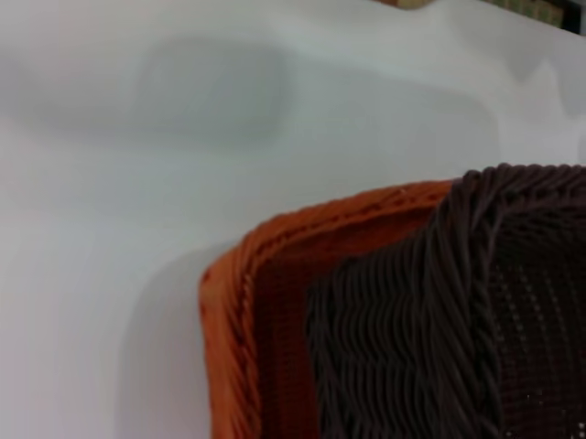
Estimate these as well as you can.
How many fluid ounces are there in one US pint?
16 fluid ounces
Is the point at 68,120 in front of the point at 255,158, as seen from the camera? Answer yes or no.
yes
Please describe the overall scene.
Two woven baskets, one orange and one dark brown, occupy the lower right of the view, with the dark one overlapping the orange one. They rest on a pale, mostly empty surface marked by soft shadows. A small part of another item is visible at the top right edge.
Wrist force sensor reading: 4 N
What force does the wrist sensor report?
4 N
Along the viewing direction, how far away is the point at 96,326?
About 11.9 in.
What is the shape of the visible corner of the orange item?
The visible corner of the orange item is rounded.
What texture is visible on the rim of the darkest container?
A twisted, woven texture
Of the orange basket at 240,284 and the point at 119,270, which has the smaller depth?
The orange basket at 240,284 is in front.
